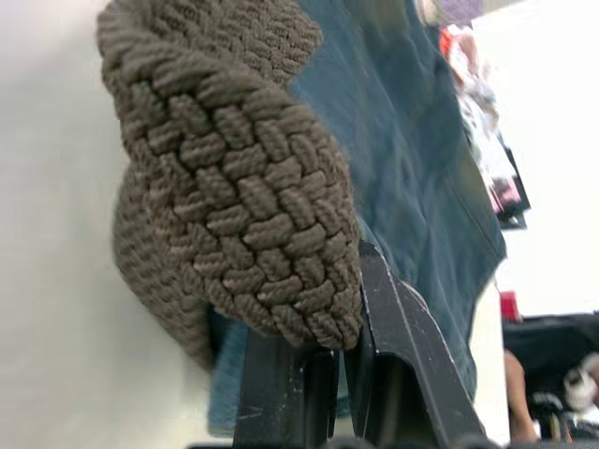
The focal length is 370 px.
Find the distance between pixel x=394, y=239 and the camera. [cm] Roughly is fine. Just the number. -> 26
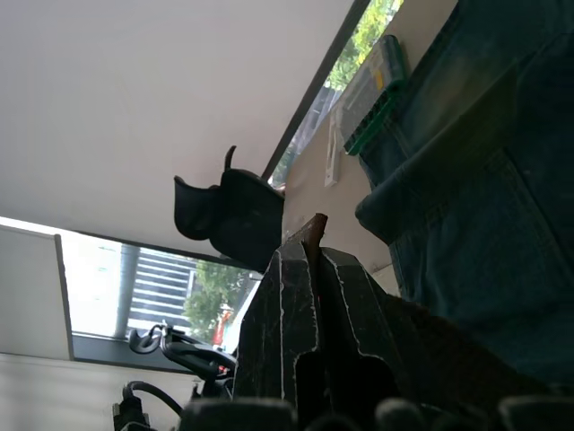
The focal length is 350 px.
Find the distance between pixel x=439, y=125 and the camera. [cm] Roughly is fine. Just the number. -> 37
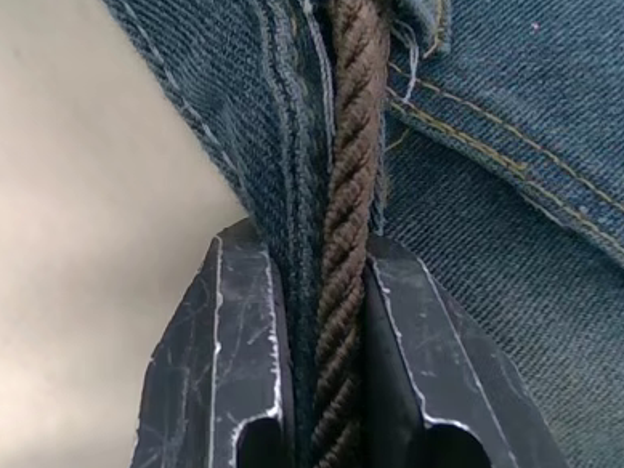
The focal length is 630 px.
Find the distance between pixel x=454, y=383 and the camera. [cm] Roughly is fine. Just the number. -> 7
